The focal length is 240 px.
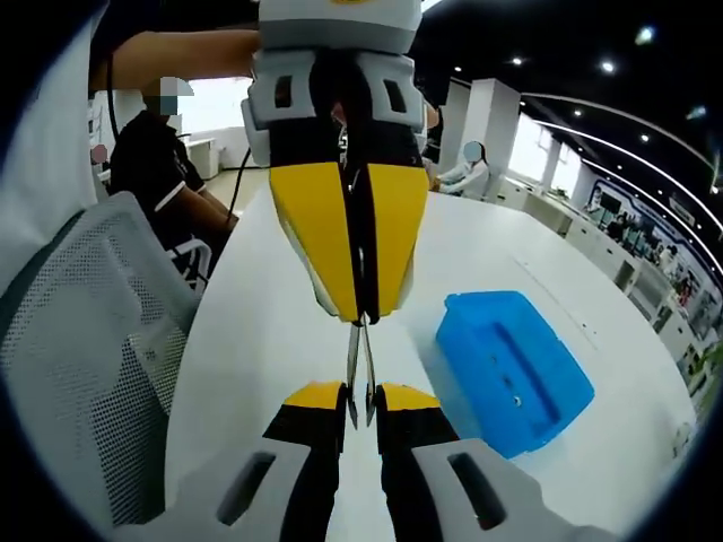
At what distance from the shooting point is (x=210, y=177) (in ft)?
10.604

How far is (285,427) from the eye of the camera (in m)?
0.064

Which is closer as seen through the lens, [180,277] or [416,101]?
[416,101]

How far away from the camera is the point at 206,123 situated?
3021 mm

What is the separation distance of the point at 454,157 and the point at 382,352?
194.79 inches

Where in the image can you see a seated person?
(153,158)

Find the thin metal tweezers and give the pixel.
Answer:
[353,367]

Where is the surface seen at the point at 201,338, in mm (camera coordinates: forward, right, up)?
(192, -160, -61)

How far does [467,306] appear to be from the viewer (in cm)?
23.4

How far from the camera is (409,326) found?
0.840 feet

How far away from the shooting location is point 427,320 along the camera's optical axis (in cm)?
26.8

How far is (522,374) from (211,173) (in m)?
4.497

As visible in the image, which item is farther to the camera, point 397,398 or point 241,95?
point 241,95

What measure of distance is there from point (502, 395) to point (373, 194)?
0.169 m

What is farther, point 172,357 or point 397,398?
point 172,357

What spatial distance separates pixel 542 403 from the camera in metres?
0.174

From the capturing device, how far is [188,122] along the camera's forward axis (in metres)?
2.860

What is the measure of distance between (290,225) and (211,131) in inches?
194.33

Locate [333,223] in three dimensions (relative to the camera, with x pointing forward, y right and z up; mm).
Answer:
(64, -8, 15)
